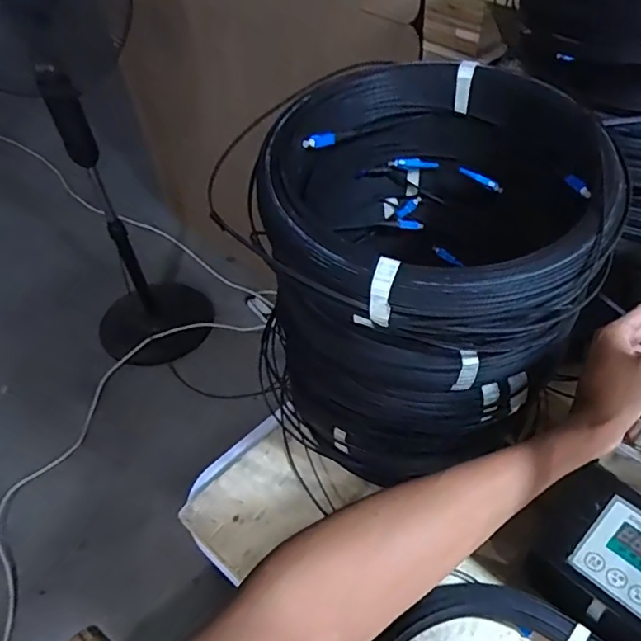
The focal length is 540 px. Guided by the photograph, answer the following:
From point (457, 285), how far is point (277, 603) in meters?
0.233

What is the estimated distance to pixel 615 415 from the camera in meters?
0.388

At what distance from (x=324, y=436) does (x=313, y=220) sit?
9.21 inches

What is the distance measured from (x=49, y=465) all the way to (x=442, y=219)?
1476mm

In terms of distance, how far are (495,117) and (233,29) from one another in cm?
132.7

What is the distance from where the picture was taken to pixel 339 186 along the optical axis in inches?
23.69

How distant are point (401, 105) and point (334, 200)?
0.117 metres

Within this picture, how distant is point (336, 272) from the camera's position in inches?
16.02

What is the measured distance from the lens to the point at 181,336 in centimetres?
193.5

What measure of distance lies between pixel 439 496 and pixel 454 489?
1.3cm

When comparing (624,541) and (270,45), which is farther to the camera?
(270,45)

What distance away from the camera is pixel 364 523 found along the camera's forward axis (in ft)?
1.056

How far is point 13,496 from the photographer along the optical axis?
5.241ft

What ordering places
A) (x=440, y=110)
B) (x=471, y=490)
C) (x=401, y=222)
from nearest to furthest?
(x=471, y=490) < (x=440, y=110) < (x=401, y=222)

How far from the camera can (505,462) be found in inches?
14.47

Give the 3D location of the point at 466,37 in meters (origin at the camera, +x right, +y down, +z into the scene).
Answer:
(0.277, -0.514, 1.034)

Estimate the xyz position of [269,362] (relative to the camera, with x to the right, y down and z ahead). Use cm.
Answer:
(-5.5, 5.3, 64.7)

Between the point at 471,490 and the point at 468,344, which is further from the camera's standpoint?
the point at 468,344

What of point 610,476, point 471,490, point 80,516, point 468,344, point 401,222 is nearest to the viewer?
point 471,490

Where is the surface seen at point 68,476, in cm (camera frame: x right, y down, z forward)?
(-73.7, 47.5, 169.1)

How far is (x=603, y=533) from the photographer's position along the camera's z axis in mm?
446

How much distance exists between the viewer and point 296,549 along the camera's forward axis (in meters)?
0.314

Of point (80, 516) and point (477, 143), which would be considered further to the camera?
point (80, 516)
